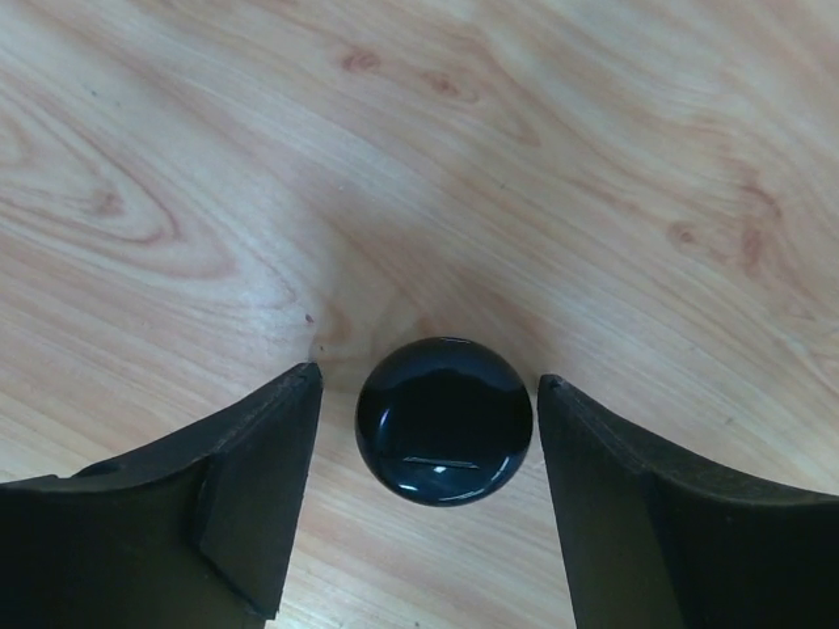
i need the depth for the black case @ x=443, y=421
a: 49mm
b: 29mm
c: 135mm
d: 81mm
c
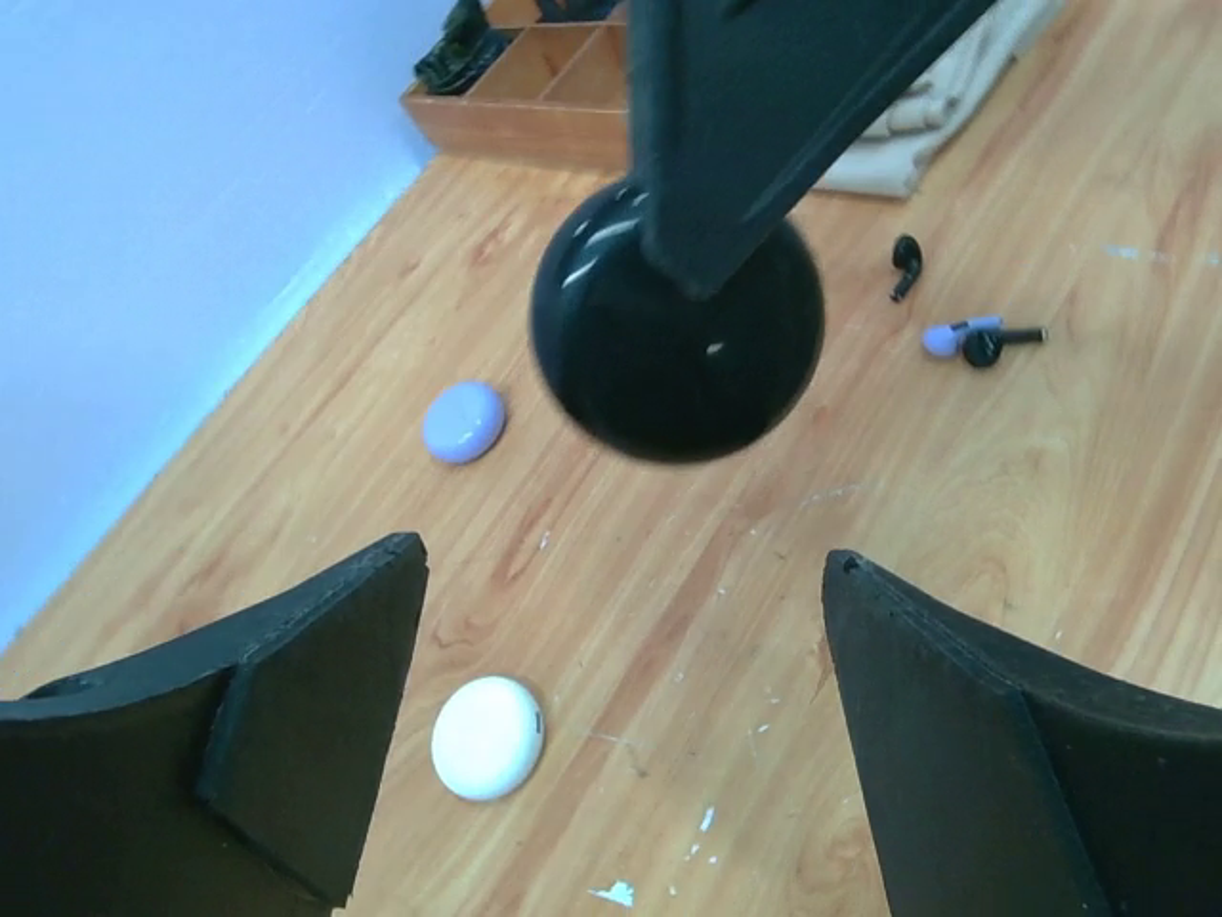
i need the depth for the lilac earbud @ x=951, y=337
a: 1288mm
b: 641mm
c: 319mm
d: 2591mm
c
